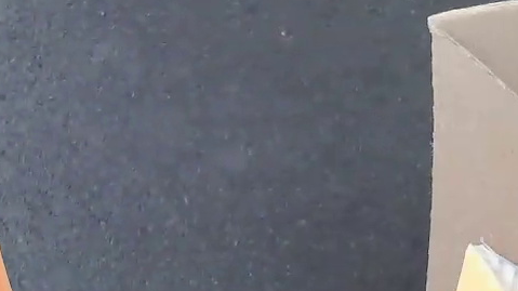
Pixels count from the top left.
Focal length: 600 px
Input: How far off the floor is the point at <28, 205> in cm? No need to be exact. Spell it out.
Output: zero centimetres
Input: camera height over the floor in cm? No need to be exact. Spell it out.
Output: twenty-six centimetres
